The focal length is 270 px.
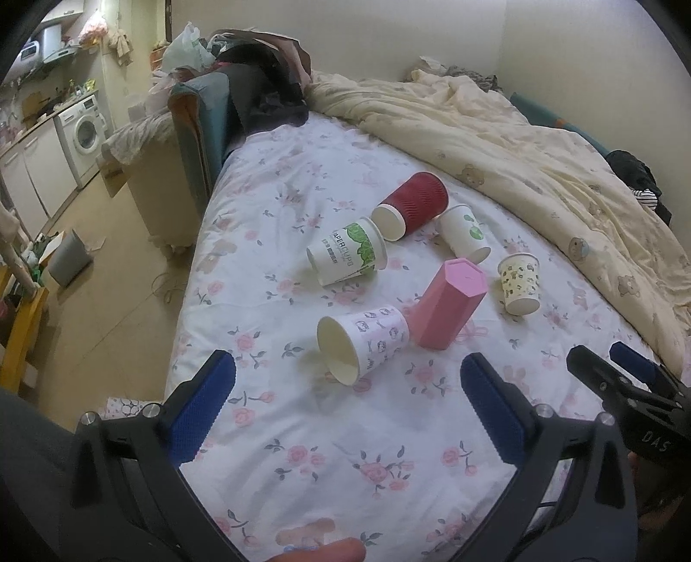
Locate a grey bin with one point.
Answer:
(69, 259)

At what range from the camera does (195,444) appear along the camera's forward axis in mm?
64

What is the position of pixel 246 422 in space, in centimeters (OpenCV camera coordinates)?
(-9.2, 13.1, 20.3)

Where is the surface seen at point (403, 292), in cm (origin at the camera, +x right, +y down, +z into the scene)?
(7.4, 2.0, 34.3)

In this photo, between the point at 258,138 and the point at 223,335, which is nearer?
the point at 223,335

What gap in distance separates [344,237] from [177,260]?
94.8cm

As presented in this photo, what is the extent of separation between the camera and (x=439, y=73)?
1.18 meters

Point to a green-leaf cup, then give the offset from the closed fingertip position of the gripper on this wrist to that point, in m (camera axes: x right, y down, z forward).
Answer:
(345,255), offset (-0.002, -0.060, 0.175)

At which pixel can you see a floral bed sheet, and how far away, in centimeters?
(302,432), 21.2 centimeters

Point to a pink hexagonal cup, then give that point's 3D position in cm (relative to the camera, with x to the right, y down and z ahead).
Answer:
[449, 302], at (9.9, 2.4, 24.4)

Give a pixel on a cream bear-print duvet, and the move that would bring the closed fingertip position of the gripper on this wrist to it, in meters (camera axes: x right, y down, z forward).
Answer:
[518,143], offset (0.602, -0.507, 0.575)

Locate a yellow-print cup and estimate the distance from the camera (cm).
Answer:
[521, 283], 31.1 cm

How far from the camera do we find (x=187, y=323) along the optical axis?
25.8 centimetres

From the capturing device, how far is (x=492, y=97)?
92.3 cm

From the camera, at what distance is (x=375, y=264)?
322mm

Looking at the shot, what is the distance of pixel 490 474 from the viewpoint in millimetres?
182

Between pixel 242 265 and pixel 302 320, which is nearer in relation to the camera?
pixel 302 320

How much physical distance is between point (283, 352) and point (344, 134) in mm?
636

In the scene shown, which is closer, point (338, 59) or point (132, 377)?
point (132, 377)

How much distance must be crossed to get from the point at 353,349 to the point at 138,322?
963 mm

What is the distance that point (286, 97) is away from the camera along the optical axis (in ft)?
3.00

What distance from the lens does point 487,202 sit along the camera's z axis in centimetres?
50.3

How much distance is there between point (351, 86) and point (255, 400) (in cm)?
96.6
